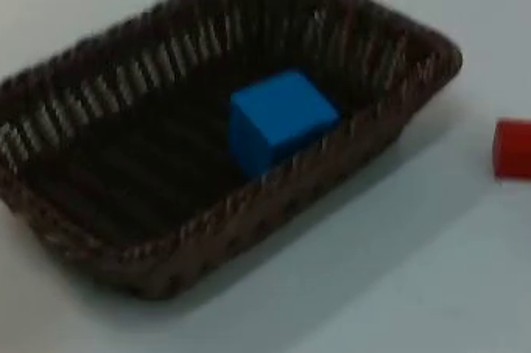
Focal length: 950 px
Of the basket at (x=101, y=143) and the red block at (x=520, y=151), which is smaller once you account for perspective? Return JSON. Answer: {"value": "red block"}
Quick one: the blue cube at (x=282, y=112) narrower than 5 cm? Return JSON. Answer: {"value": false}
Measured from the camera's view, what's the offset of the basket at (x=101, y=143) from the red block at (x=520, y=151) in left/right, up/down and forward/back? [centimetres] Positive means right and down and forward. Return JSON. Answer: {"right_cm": -26.6, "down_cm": -0.7, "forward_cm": 3.3}
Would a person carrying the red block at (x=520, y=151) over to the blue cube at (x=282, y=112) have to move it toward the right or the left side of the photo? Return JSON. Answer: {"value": "left"}
